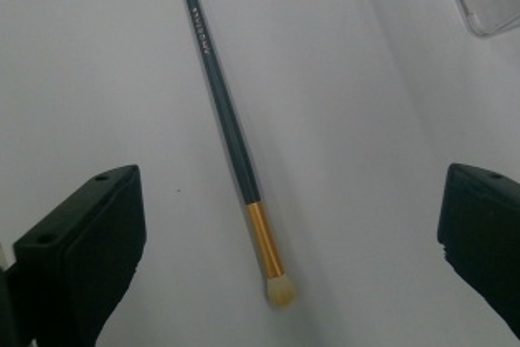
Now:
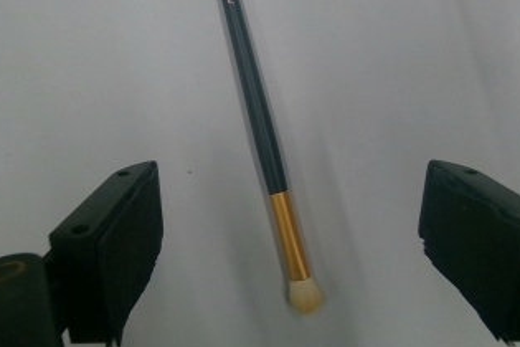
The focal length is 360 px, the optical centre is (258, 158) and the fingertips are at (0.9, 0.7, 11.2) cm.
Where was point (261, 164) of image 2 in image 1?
[237, 179]
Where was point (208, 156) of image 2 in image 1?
[192, 175]
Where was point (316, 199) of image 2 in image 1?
[285, 207]
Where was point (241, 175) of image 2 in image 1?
[221, 190]
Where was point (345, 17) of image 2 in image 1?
[301, 59]
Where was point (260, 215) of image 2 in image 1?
[238, 223]
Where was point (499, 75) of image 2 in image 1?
[428, 98]
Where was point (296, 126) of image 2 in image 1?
[265, 147]
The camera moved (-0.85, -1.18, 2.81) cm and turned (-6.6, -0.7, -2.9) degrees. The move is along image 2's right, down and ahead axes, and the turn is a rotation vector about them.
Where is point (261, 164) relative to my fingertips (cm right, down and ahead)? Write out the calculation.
Match in image 1: (237, 179)
Lens distortion: small
Without the rotation = (237, 179) rotated by (6.6, 0.7, 2.9) degrees = (241, 137)
Disparity in y = 137 - 164 = -27 px
Pixels from centre = 137 - 158 = -21 px
Depth = (focal length · move down - pixels from centre · move ahead) / disparity = (360 · (-1.18) - (-21) · 2.81) / (-27) = (-424.8 - (-59.01)) / (-27) = -365.79 / (-27) = 13.5 cm
Right of the camera = (x - centre x) · depth / focal length = (261 - 258) · 13.5 / 360 = 0.1 cm
Down from the camera = (y - centre y) · depth / focal length = (164 - 158) · 13.5 / 360 = 0.2 cm
Offset = (right, down, depth) - fingertips = (0.1, 0.2, 13.5) - (0.9, 0.7, 11.2) = (-0.8, -0.5, 2.3) cm
Between the fingers? no
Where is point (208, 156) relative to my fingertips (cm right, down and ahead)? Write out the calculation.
Match in image 1: (192, 175)
Lens distortion: small
Without the rotation = (192, 175) rotated by (6.6, 0.7, 2.9) degrees = (197, 130)
Disparity in y = 130 - 156 = -26 px
Pixels from centre = 130 - 158 = -28 px
Depth = (focal length · move down - pixels from centre · move ahead) / disparity = (360 · (-1.18) - (-28) · 2.81) / (-26) = (-424.8 - (-78.68)) / (-26) = -346.12 / (-26) = 13.3 cm
Right of the camera = (x - centre x) · depth / focal length = (208 - 258) · 13.3 / 360 = -1.8 cm
Down from the camera = (y - centre y) · depth / focal length = (156 - 158) · 13.3 / 360 = -0.1 cm
Offset = (right, down, depth) - fingertips = (-1.8, -0.1, 13.3) - (0.9, 0.7, 11.2) = (-2.7, -0.8, 2.1) cm
Between the fingers? no
